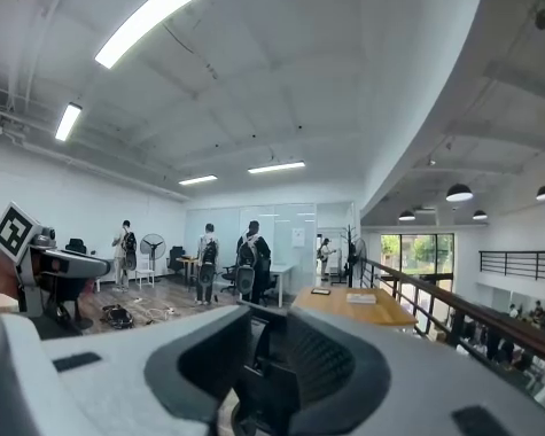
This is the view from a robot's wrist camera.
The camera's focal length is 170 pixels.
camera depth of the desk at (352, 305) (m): 1.4
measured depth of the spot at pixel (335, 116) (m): 3.0
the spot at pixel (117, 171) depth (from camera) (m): 3.5
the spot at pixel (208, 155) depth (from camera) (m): 4.4
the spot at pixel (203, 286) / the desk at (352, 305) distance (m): 3.0
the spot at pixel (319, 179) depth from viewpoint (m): 4.4
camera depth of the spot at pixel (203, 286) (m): 3.4
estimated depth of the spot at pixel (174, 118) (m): 3.0
